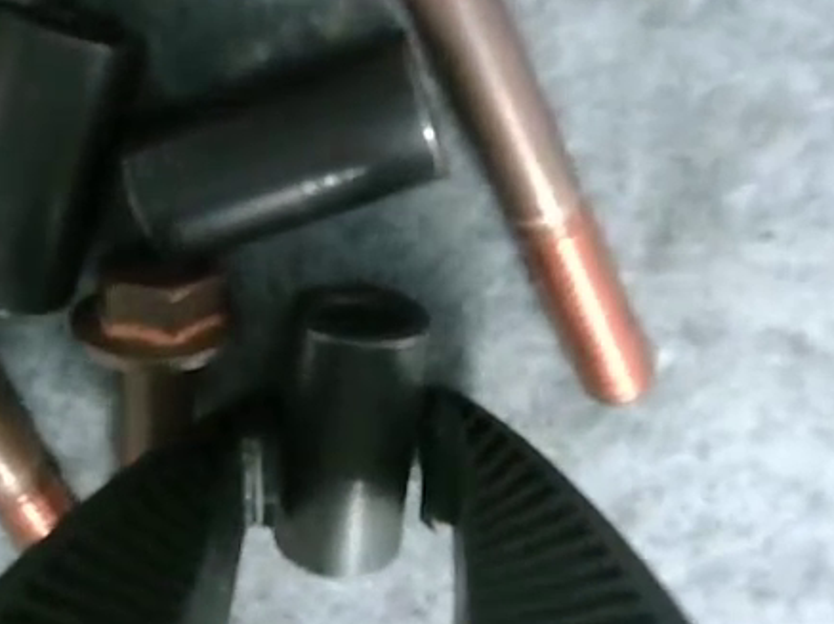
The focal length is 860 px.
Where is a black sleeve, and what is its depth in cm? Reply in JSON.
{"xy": [354, 359], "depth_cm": 11.3}
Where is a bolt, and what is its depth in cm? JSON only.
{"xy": [493, 159], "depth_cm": 11.5}
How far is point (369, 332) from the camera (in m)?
0.115
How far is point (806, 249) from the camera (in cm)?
12.4
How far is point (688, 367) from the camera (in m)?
0.133
